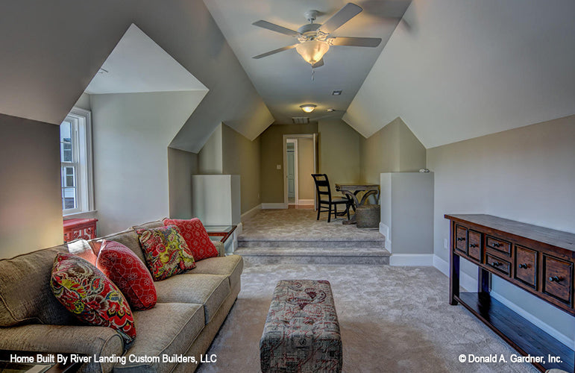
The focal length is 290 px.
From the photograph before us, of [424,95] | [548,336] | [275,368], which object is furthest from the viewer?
[424,95]

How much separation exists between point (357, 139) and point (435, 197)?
3897 millimetres

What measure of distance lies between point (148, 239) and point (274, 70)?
110 inches

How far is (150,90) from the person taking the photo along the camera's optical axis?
11.7 ft

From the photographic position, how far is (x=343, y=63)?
380 cm

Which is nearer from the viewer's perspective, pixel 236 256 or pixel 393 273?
pixel 236 256

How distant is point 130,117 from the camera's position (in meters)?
3.71

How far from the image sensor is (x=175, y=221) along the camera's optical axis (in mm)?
2814

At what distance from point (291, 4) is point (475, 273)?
3.25 m

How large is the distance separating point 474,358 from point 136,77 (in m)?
3.94

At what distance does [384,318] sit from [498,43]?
91.6 inches

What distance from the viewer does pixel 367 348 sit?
2.17 metres

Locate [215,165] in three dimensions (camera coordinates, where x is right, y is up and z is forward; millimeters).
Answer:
(-1203, 341, 4883)

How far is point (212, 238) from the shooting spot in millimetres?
3754

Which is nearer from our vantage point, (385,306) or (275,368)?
(275,368)

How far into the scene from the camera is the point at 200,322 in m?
1.86

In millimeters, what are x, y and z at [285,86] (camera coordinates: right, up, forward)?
(-36, 1623, 4750)

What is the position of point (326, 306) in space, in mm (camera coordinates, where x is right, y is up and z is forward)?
(252, -783, 1908)

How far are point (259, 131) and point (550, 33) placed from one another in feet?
20.2

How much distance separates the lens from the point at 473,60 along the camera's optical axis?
7.59ft

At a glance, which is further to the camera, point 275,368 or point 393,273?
point 393,273

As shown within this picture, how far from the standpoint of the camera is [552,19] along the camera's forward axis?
161cm

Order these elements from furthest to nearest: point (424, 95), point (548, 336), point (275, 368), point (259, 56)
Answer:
point (424, 95)
point (259, 56)
point (548, 336)
point (275, 368)
